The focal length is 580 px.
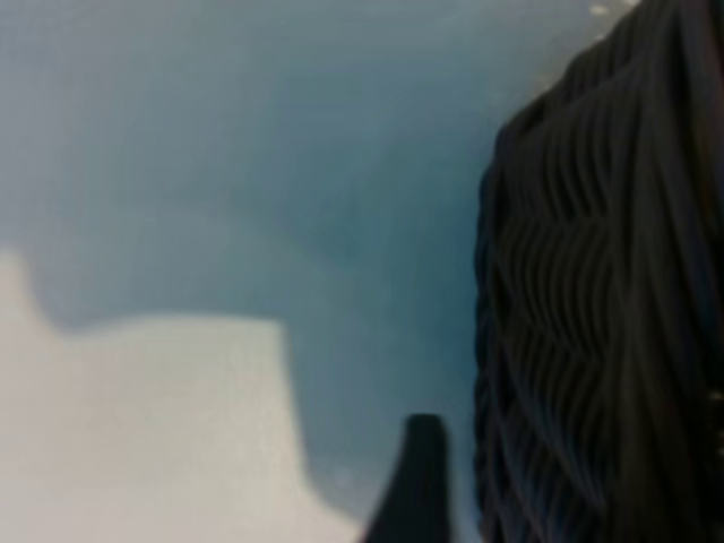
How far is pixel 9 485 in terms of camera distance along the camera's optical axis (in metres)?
0.168

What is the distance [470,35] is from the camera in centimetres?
17.4

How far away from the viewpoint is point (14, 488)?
16.8 centimetres

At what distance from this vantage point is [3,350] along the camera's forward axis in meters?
0.160

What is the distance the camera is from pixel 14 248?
15.6 centimetres

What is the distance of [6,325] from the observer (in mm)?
159

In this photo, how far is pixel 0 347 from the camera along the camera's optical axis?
0.524ft

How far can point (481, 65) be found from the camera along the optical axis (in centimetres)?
17.7

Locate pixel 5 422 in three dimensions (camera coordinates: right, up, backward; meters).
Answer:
(-0.101, -0.046, -0.164)

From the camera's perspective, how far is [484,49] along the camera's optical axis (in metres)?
0.176
